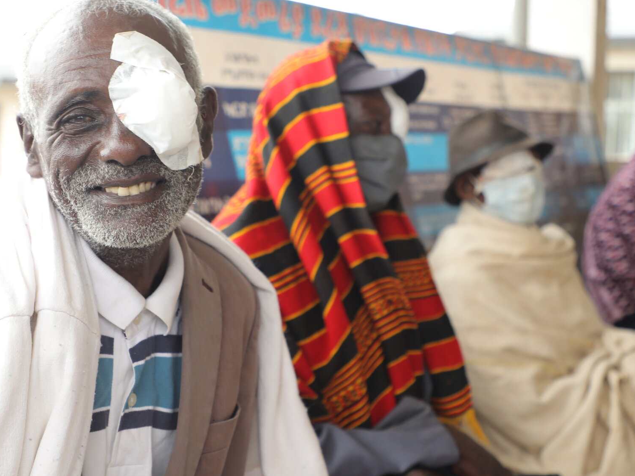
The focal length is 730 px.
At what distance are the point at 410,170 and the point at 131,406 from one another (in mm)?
2283

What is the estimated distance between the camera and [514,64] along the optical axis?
4267 millimetres

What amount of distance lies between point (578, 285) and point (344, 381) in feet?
4.43

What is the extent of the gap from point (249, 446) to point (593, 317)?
5.76 feet

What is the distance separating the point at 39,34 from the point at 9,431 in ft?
2.11

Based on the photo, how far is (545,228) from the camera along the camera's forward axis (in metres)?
2.89

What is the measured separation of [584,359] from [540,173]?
0.66 meters

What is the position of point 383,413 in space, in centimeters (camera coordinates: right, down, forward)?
(17, 46, 196)

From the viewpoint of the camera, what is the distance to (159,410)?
1.27 m

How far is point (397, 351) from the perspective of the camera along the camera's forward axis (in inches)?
79.1

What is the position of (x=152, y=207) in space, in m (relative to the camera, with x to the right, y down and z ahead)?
(-0.27, -0.05, 1.18)

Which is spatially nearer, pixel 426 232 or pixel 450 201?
pixel 450 201

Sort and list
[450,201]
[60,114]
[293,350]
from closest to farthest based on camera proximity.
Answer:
[60,114], [293,350], [450,201]

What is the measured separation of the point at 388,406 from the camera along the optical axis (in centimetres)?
198

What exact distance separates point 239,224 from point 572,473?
1.26 m

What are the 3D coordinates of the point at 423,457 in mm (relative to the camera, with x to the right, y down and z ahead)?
(248, 514, 1742)

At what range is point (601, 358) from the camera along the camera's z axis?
8.38 feet

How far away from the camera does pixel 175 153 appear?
118 centimetres

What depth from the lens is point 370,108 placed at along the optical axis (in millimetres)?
2026

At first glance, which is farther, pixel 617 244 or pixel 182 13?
pixel 617 244

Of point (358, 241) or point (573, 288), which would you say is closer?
point (358, 241)

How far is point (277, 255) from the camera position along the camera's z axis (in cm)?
185

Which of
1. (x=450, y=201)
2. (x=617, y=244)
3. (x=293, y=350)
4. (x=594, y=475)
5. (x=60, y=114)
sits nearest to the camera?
(x=60, y=114)
